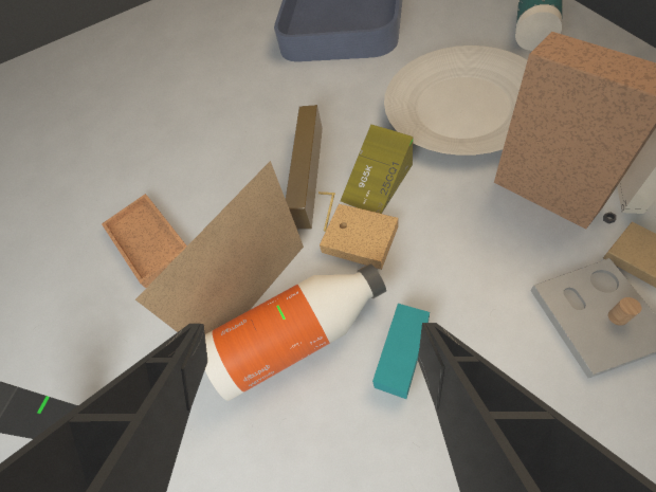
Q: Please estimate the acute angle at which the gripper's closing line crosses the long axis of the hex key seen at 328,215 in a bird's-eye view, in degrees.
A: 77 degrees
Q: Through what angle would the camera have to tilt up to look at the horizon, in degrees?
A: 57 degrees
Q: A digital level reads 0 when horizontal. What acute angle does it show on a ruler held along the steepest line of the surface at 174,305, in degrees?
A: 90 degrees
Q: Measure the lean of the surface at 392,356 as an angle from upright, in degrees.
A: 90 degrees
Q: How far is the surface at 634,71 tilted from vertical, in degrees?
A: 90 degrees
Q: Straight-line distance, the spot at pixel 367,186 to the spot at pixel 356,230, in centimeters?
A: 6.0 centimeters
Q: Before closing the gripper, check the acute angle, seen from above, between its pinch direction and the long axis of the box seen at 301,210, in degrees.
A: 85 degrees
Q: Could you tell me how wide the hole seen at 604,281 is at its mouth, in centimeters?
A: 2.2 centimeters
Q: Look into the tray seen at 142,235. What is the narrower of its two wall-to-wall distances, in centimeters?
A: 5.5 centimeters
